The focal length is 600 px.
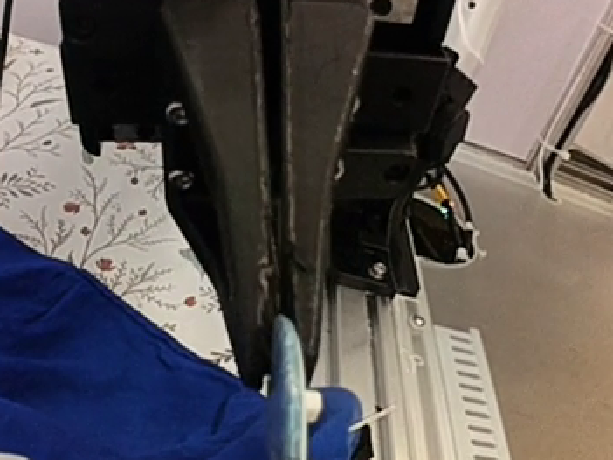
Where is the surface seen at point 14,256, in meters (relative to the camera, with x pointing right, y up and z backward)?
(-0.169, -0.017, -0.317)

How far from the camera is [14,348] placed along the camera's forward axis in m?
0.272

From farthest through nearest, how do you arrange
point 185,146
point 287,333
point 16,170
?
1. point 16,170
2. point 185,146
3. point 287,333

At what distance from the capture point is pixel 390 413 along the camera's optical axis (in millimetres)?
331

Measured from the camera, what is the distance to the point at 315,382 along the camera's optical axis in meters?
0.332

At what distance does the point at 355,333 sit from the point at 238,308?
28.3cm

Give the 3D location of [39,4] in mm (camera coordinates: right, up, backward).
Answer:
(-296, 248, -582)

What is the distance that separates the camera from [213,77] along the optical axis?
111 mm

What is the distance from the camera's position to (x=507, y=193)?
2.038 feet

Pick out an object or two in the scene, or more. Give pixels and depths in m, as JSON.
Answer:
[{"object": "brooch", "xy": [285, 453], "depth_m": 0.082}]

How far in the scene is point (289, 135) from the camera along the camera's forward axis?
4.28 inches

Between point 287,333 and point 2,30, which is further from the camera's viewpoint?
point 2,30

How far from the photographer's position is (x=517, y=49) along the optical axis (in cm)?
61.6

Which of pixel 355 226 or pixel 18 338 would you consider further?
pixel 355 226

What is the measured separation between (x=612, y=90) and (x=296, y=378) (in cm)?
77.8

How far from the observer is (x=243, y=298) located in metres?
0.099

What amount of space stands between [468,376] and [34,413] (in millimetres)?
265

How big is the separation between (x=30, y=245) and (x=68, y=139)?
5.09 inches
